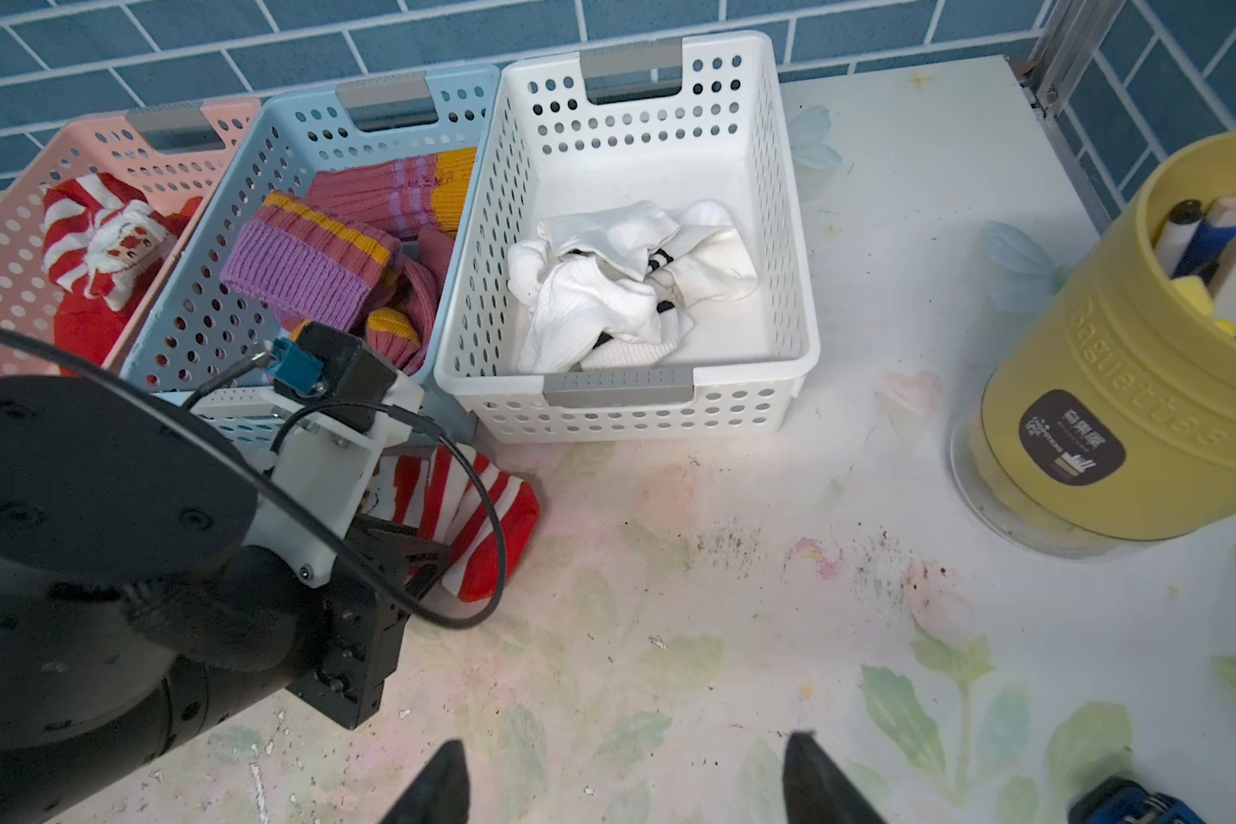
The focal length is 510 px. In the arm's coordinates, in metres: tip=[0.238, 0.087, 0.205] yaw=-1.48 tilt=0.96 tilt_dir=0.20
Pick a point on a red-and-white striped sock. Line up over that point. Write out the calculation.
Red-and-white striped sock: at (422, 493)
Where the gripper would land: (670, 756)
Error right in the picture ≈ -0.134 m
Error up in the picture ≈ 0.124 m
Picture right, in the arm's axes = (cos(yaw), sin(yaw)) = (cos(-1.48), sin(-1.48)) = (0.091, -0.996)
Picture up, in the arm's axes = (-sin(yaw), cos(yaw)) = (0.996, 0.091)
Move = error right * picture right + error up * picture up = -0.134 * (0.091, -0.996) + 0.124 * (0.996, 0.091) = (0.111, 0.145) m
Target = tip + move = (0.238, 0.087) + (0.111, 0.145) = (0.349, 0.232) m
Length of the move = sqrt(0.111^2 + 0.145^2) = 0.183 m
Lined up before moving (within 0.02 m)? 0.183 >= 0.02, so no
